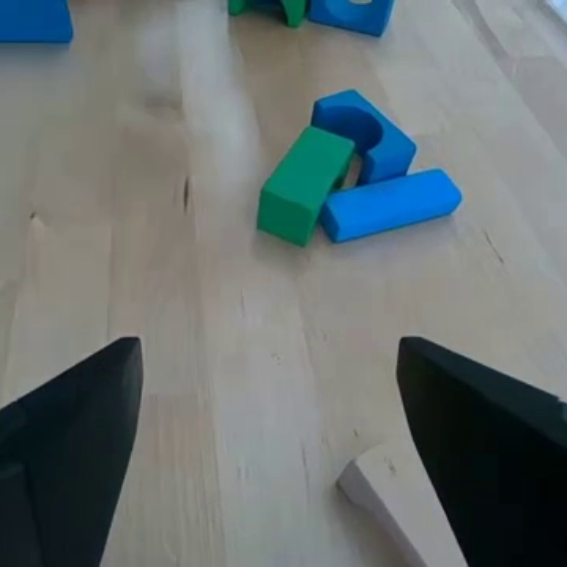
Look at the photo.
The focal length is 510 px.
If the green bar at [304, 186] and the blue bar at [391, 205] swapped places, which way would the green bar at [304, 186] have to move across the image, left or right?
Right
If the blue bar at [391, 205] were pushed sideways toward the image's middle, would it go right or left?
Left
